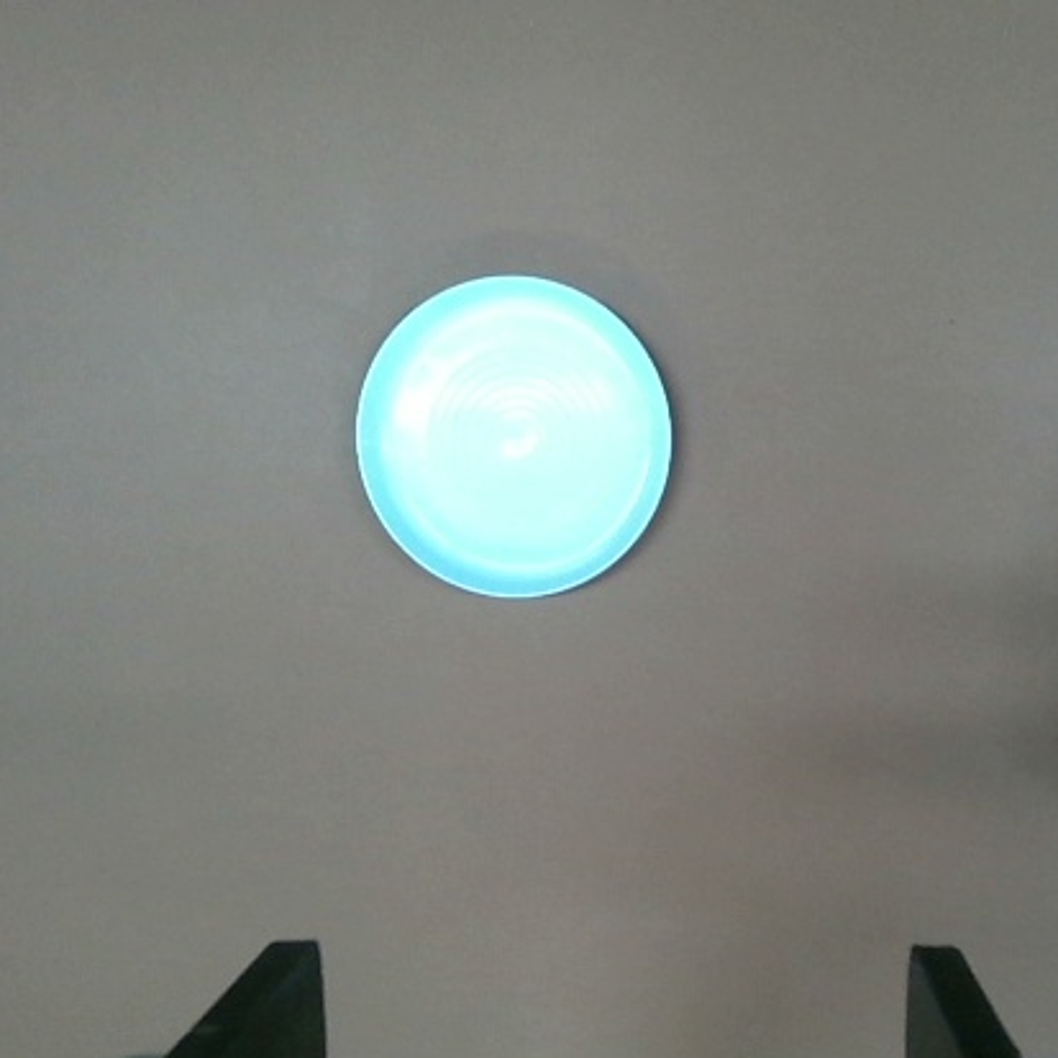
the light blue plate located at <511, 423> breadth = 18.4 centimeters
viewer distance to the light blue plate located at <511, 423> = 58.7 centimeters
